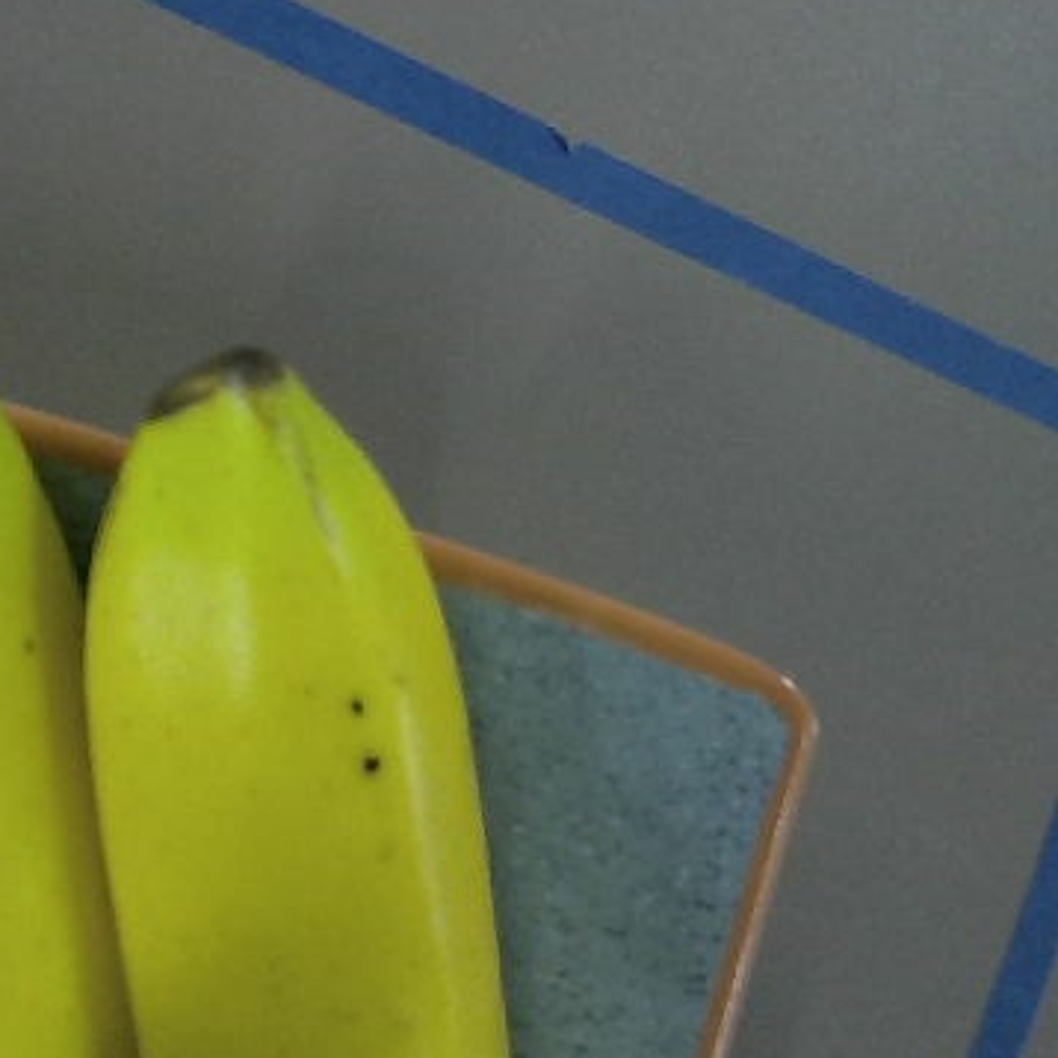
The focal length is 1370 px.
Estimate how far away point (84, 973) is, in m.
0.132
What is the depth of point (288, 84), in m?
0.217
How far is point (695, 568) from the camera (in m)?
0.232
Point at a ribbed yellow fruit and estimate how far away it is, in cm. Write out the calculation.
Pixel: (291, 823)
Edge pixels: (95, 763), (463, 708)
Size in the image = sqrt((463 - 95)^2 + (763 - 708)^2) = 372 px
True size: about 3.7 cm
Depth = focal length * true size / size in the image = 1370 * 3.7 / 372 = 13.6 cm
